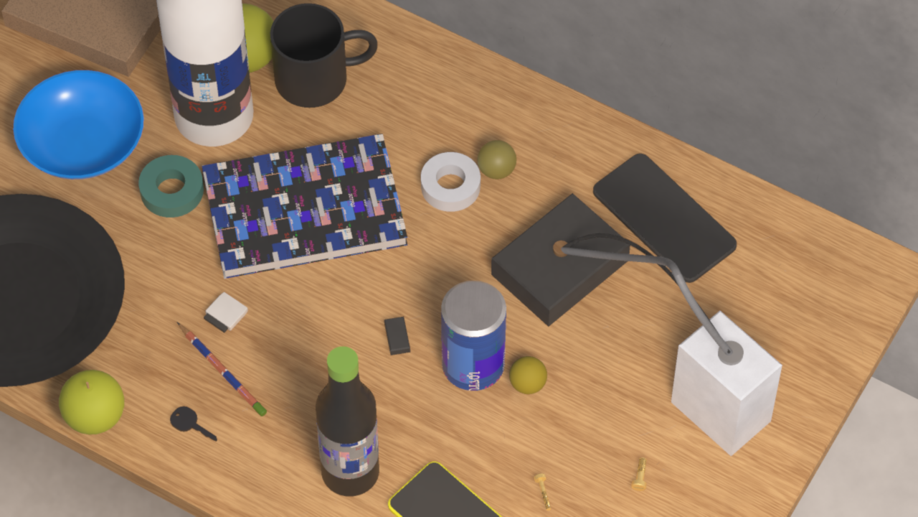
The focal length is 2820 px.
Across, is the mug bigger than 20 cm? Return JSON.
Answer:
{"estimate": false}
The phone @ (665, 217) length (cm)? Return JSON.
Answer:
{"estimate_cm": 16}
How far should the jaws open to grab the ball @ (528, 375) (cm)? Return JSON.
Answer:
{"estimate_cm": 4}
